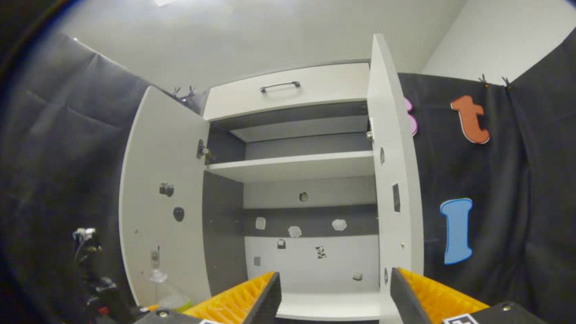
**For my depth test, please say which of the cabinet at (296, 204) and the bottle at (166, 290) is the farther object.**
The cabinet.

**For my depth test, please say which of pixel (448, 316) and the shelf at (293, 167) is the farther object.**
The shelf at (293, 167).

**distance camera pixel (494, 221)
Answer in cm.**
61.9 centimeters.

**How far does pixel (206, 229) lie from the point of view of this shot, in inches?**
23.3 inches.

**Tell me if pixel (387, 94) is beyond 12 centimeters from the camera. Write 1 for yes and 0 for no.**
1

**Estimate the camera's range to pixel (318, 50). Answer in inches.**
81.4 inches.

